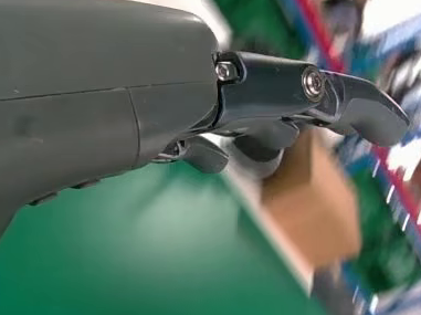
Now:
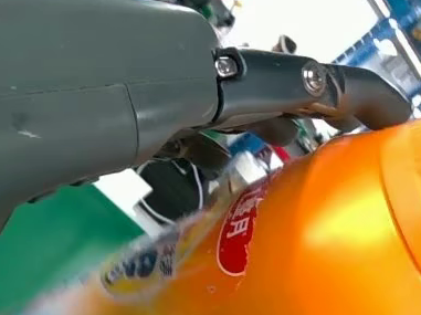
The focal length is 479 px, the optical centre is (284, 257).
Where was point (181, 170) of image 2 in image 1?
hidden
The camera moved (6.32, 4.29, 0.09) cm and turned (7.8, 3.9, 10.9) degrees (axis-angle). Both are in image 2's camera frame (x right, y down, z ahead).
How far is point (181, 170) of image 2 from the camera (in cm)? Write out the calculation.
In image 1: hidden, so can't triangulate
Estimated depth ≈ 87.4 cm
